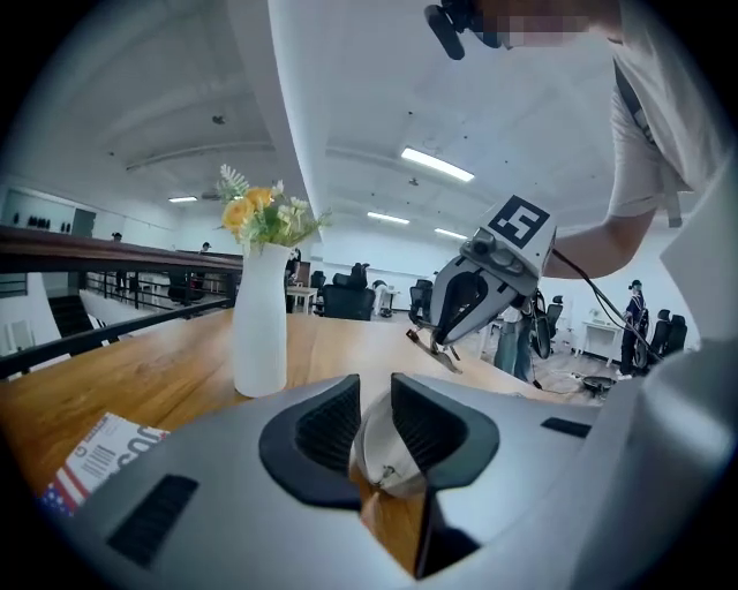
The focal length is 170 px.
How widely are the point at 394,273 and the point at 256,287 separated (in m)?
5.629

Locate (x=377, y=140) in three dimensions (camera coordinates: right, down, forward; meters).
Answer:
(0.096, -2.809, 2.585)

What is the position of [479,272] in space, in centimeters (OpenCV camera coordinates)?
(13.6, -2.6, 20.2)

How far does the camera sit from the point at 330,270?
5394mm

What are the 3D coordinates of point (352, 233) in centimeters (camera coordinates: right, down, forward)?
(-63.9, -190.5, 535.6)

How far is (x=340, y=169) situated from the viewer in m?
3.456

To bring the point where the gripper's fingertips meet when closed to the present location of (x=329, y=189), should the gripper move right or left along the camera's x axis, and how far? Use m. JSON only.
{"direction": "left", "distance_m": 1.184}

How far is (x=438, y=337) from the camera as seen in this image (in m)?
0.195

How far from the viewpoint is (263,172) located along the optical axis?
327.4 cm

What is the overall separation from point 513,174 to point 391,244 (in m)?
3.895

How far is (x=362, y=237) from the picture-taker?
17.814ft

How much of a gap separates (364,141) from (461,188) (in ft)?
8.257

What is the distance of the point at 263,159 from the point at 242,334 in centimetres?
445.7

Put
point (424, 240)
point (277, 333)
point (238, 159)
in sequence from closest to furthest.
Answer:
point (277, 333) → point (238, 159) → point (424, 240)

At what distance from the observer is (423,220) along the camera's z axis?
5543 millimetres

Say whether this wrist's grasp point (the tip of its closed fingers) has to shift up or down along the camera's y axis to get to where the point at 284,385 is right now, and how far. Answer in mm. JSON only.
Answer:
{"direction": "down", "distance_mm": 111}

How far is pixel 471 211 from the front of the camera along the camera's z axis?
4516 mm

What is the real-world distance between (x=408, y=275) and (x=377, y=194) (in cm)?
279.4

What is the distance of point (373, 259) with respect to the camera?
5570mm

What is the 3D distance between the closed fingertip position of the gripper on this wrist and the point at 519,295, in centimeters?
19.2

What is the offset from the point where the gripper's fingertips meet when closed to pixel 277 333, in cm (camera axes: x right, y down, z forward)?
(-16.1, 1.2, 14.7)

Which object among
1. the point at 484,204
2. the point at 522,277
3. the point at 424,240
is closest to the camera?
the point at 522,277

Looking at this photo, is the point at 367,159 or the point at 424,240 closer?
the point at 367,159

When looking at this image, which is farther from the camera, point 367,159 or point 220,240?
point 220,240

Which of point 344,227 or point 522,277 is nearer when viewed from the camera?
point 522,277

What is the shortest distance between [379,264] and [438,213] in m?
2.489

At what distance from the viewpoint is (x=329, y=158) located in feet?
9.953
